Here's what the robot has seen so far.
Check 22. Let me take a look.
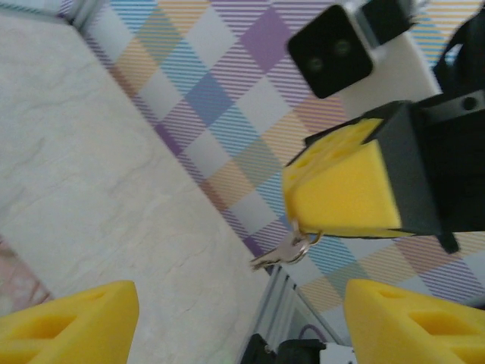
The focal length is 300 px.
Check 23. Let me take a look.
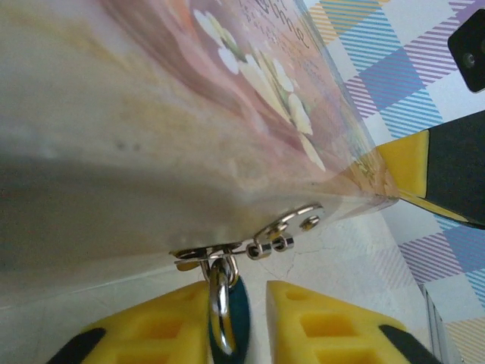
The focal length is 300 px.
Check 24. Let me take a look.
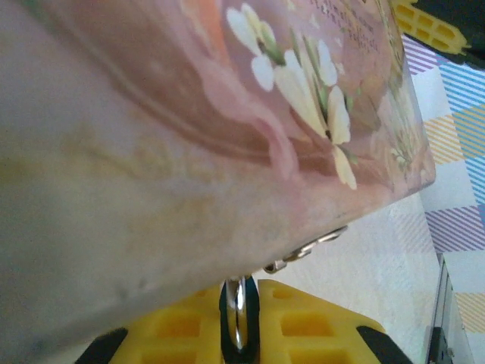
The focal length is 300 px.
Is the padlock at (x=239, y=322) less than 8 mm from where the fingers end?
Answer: No.
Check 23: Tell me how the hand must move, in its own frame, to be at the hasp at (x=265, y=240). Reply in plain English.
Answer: To touch the hasp at (x=265, y=240), the robot must shift its gripper 6 mm to the right, 27 mm up and 8 mm back.
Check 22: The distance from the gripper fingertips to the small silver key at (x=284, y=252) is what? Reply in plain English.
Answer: Distance from the fingertips to the small silver key at (x=284, y=252): 27 mm.
